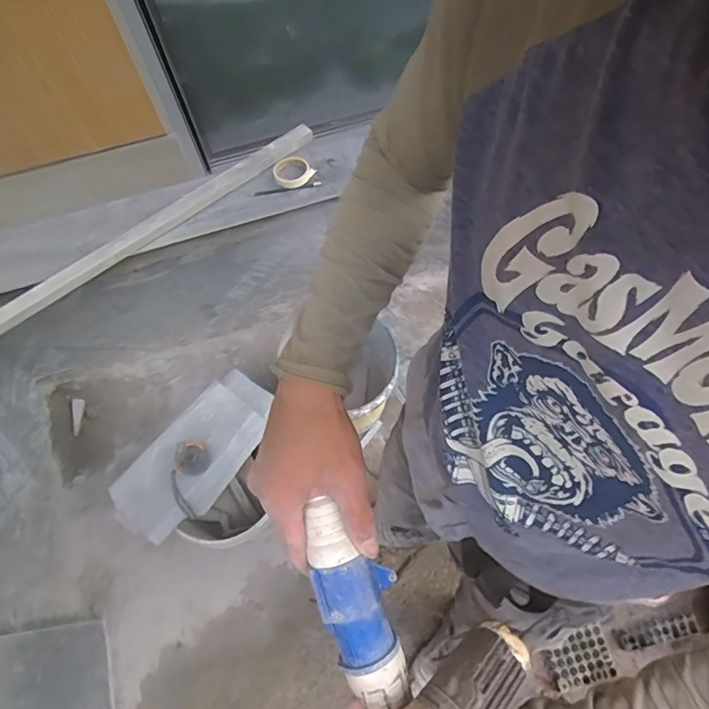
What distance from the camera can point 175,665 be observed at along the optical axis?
1.246 meters

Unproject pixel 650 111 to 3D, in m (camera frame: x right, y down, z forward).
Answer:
(0.104, -0.085, 0.165)

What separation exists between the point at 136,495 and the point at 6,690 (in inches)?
16.52

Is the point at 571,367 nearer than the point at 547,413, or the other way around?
the point at 571,367

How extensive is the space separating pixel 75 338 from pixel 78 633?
77.5 centimetres

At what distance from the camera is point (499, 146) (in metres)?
0.230

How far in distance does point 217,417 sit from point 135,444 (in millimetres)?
560

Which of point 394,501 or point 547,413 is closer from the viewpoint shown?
point 547,413

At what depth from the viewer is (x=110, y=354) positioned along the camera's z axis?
59.04 inches

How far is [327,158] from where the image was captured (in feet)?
3.931

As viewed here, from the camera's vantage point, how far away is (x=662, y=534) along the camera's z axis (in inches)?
9.88

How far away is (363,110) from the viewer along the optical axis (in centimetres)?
162.2

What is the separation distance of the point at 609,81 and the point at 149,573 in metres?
1.510

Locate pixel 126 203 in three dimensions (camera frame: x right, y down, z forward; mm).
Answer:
(-563, -371, 1164)

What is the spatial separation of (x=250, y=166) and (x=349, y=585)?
105.9 cm

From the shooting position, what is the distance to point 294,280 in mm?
1471

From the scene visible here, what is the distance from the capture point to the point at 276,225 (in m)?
1.209

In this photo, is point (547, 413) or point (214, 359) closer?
point (547, 413)

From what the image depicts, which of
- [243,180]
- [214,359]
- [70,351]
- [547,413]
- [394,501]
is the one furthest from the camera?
[214,359]

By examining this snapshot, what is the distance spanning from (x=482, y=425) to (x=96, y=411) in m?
1.531

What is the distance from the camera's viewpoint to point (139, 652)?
4.118 feet

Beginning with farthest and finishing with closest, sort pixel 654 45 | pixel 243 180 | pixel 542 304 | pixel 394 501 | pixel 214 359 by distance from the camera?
pixel 214 359 > pixel 243 180 > pixel 394 501 > pixel 542 304 > pixel 654 45

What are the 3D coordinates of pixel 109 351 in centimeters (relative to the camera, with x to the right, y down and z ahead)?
(-77.5, -0.8, 149.1)
